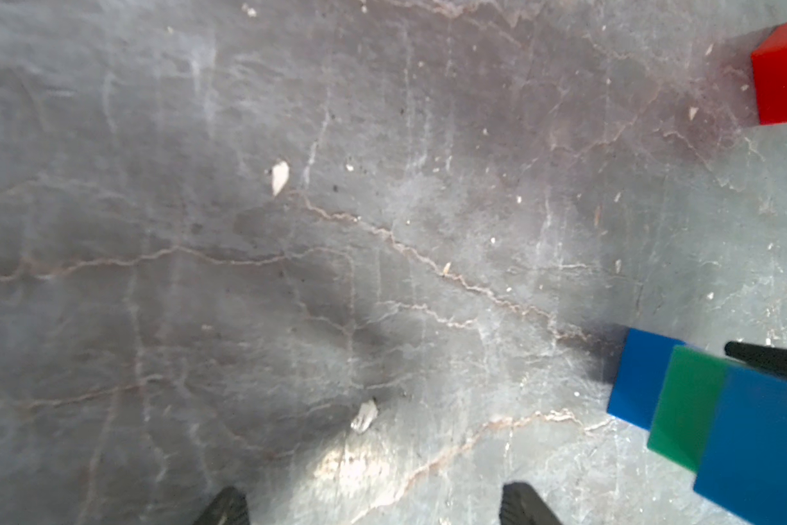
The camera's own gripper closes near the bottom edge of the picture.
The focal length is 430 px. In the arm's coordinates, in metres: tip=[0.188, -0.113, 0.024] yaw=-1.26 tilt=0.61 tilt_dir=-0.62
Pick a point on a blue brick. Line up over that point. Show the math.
Blue brick: at (645, 350)
Going straight down, the gripper lands at: (338, 476)
Offset right in the image ≈ 0.120 m
Offset up in the image ≈ 0.015 m
Image right, in the arm's axes = (cos(yaw), sin(yaw)) = (cos(-1.26), sin(-1.26)) = (0.306, -0.952)
Image up, in the arm's axes = (-sin(yaw), cos(yaw)) = (0.952, 0.306)
Move = offset right * image right + offset up * image up = 0.120 * (0.306, -0.952) + 0.015 * (0.952, 0.306) = (0.051, -0.110) m
New position = tip + move = (0.188, -0.113) + (0.051, -0.110) = (0.239, -0.223) m
Distance to move = sqrt(0.051^2 + (-0.110)^2) = 0.121 m
Lined up already (within 0.02 m)? 0.121 >= 0.02, so no
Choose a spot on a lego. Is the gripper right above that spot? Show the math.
Lego: at (770, 473)
Going straight down, the gripper lands at: (338, 476)
Offset right in the image ≈ 0.094 m
Offset up in the image ≈ 0.001 m
Image right, in the arm's axes = (cos(yaw), sin(yaw)) = (cos(-1.26), sin(-1.26)) = (0.306, -0.952)
Image up, in the arm's axes = (-sin(yaw), cos(yaw)) = (0.952, 0.306)
Move = offset right * image right + offset up * image up = 0.094 * (0.306, -0.952) + 0.001 * (0.952, 0.306) = (0.030, -0.089) m
New position = tip + move = (0.188, -0.113) + (0.030, -0.089) = (0.218, -0.202) m
Distance to move = sqrt(0.030^2 + (-0.089)^2) = 0.094 m
Lined up (within 0.02 m)? 0.094 >= 0.02, so no
